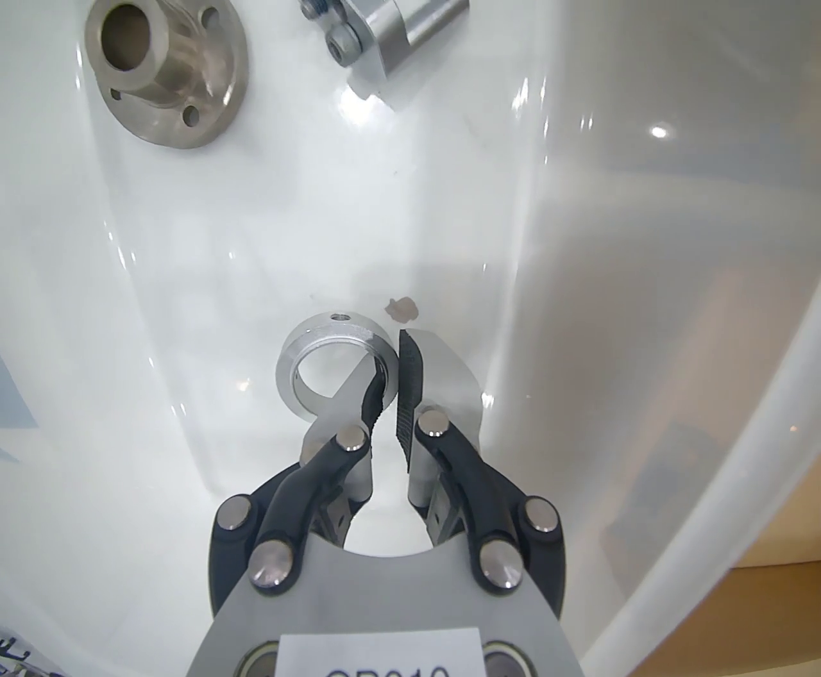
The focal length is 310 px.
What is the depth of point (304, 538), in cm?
6.3
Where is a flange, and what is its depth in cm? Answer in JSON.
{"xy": [169, 64], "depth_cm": 8.6}
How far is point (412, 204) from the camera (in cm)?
12.2
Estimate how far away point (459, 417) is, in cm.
9.0
